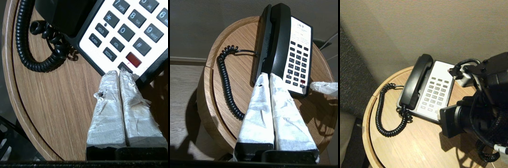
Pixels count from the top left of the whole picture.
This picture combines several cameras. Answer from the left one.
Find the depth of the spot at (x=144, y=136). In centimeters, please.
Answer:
7 centimeters.
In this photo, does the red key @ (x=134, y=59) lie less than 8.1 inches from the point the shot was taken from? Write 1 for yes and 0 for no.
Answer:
1
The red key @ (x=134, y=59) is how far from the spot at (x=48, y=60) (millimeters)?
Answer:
124 millimeters.
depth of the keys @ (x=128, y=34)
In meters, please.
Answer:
0.13 meters.
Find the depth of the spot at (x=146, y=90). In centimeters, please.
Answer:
16 centimeters.
